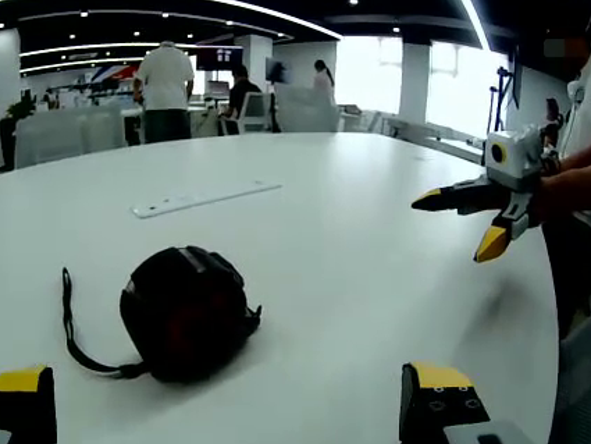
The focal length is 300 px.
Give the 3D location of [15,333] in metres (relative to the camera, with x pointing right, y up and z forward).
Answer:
(-0.244, -0.103, 0.160)

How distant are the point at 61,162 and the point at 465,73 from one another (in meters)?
5.862

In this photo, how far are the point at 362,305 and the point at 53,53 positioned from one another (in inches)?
291.49

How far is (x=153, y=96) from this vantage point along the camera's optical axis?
261.9cm

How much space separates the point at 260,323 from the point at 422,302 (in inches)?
7.13

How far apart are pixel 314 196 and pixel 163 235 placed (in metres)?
0.305

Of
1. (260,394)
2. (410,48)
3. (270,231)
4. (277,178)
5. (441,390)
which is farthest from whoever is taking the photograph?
(410,48)

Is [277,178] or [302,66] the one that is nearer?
[277,178]

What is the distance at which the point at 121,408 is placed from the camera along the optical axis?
14.3 cm

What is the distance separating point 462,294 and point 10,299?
0.522m

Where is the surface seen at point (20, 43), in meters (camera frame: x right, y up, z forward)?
(-4.629, 3.290, 2.712)

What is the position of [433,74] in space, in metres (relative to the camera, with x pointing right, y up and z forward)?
(2.764, 2.764, 4.720)

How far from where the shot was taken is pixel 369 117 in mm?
5472

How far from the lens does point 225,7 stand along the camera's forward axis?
4548 millimetres

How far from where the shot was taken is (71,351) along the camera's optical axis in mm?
163

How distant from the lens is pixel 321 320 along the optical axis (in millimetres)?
263

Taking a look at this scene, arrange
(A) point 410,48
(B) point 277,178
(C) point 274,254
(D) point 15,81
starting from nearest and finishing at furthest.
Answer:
(C) point 274,254, (B) point 277,178, (D) point 15,81, (A) point 410,48

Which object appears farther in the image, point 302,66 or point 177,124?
point 302,66

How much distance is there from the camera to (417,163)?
1091 millimetres

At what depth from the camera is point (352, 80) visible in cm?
594.7

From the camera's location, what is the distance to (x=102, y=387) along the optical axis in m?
0.153

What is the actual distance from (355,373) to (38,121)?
50.25 inches

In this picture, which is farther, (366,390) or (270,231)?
(270,231)
